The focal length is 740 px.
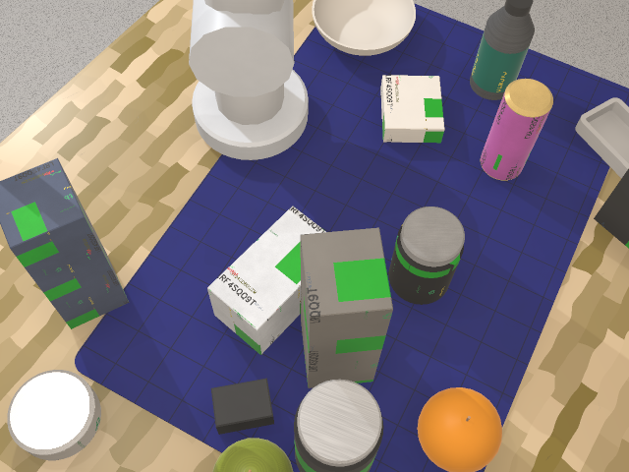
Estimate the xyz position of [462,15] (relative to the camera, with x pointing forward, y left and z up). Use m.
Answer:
(2.084, -0.419, 0.624)

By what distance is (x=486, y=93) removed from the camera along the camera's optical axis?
3.137ft

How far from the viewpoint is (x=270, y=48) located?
75.5 cm

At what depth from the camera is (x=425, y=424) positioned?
0.71 metres

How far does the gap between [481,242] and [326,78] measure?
0.30 meters

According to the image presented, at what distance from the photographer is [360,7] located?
103.1cm

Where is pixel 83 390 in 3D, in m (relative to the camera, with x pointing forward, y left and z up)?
(0.741, 0.231, -0.155)

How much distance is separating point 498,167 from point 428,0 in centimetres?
136.8

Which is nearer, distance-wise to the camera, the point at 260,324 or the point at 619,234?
the point at 260,324

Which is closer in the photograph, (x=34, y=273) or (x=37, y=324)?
(x=34, y=273)

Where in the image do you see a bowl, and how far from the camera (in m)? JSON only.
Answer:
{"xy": [364, 24], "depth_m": 1.019}

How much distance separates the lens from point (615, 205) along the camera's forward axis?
838mm

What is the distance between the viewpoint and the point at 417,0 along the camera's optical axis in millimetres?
2109

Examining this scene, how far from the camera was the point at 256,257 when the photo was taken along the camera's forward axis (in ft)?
2.52

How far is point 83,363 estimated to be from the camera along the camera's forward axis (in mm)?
787

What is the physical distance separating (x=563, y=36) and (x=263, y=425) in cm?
167.4

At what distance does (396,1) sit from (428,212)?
397mm

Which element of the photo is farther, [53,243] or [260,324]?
[260,324]
